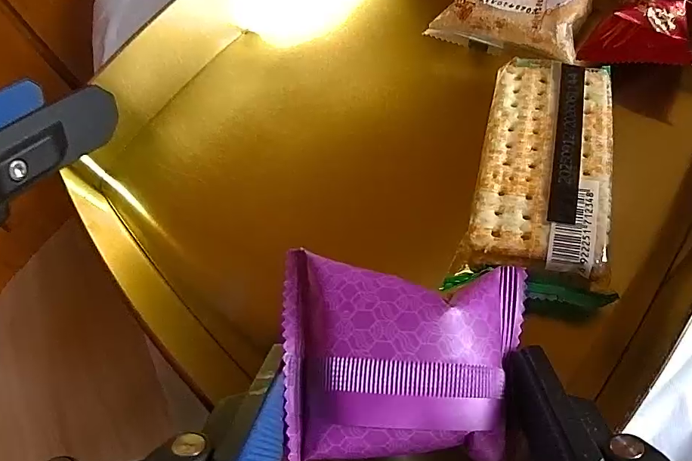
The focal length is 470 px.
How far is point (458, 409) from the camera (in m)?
0.094
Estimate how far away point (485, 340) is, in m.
0.103
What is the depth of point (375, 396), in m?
0.094
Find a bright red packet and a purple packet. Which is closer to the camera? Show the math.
Bright red packet: pixel (650, 30), depth ≈ 17.9 cm
Purple packet: pixel (393, 367), depth ≈ 9.6 cm
Compare the depths: 9.6 < 17.9
Answer: purple packet
